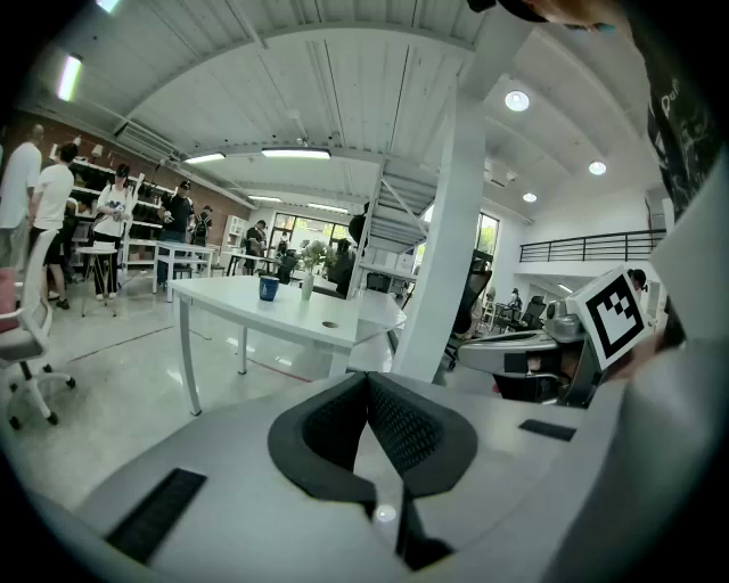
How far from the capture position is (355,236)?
1309 millimetres

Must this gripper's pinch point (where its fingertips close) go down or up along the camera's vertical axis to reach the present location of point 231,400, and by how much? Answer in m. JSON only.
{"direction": "down", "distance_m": 0.722}

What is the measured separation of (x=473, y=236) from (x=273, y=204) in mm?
6034

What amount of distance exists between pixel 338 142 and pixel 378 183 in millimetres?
2210

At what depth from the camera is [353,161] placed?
106.62 inches

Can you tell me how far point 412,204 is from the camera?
2045 mm

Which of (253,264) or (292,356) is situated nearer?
(292,356)

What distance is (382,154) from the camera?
261.6 cm

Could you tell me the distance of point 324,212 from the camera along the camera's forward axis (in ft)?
16.587

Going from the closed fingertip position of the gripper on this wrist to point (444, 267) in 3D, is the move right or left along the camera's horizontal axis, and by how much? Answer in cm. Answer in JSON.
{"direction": "right", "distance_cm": 50.3}

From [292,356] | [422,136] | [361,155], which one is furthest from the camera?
[361,155]

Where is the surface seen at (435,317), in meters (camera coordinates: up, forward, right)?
(-0.192, 1.079, 0.462)

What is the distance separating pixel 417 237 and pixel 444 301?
1.051 meters

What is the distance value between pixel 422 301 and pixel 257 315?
0.910m

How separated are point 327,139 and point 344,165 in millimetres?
867

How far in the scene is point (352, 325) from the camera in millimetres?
690

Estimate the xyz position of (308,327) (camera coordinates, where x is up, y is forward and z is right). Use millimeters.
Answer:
(-130, 545, -189)

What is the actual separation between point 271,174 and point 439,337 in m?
5.598

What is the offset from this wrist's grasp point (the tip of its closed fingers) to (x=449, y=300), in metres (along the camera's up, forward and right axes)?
(-0.026, 0.954, 0.543)

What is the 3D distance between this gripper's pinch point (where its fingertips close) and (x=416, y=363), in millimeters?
1167

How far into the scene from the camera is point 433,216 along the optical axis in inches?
47.46

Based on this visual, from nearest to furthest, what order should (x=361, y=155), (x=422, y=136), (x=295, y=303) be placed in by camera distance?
(x=295, y=303)
(x=422, y=136)
(x=361, y=155)

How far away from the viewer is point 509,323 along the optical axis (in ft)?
10.547

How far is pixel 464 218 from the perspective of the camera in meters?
1.011

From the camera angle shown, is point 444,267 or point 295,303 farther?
point 444,267

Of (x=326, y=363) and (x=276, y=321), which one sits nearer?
(x=276, y=321)

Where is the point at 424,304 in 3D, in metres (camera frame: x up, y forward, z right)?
(-0.108, 1.075, 0.380)
